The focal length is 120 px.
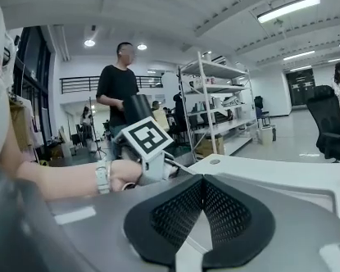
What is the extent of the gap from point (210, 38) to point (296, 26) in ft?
6.214

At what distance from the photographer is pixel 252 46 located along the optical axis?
2.037 m

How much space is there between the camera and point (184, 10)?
123.5cm

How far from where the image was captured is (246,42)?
6.535 ft

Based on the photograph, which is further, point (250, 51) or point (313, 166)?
point (250, 51)

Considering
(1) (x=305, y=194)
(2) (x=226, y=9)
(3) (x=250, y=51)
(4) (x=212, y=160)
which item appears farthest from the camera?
(3) (x=250, y=51)

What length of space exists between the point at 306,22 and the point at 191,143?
3.212 meters

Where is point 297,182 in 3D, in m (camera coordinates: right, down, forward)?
(0.275, 0.121, 0.181)

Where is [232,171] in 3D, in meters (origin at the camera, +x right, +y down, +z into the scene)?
(0.195, 0.120, 0.365)

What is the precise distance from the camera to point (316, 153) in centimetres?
91.1

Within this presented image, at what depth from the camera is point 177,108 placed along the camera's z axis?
2012 millimetres

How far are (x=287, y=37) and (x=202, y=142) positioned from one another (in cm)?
283.0

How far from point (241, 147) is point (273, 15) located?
2.154 meters

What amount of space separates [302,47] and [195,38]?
3185 millimetres

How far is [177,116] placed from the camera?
197.0 centimetres

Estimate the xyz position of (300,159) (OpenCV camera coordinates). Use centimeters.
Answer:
(158.8, 37.5, 101.5)

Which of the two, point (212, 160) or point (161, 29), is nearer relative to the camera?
point (212, 160)

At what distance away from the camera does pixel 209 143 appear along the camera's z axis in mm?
1542

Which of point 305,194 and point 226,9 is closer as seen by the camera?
point 305,194

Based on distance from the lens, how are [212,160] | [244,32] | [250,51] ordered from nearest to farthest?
[212,160], [244,32], [250,51]

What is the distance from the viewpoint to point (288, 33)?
123.6cm

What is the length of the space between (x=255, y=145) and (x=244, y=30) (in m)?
2.284

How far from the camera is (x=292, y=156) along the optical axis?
113.4 cm
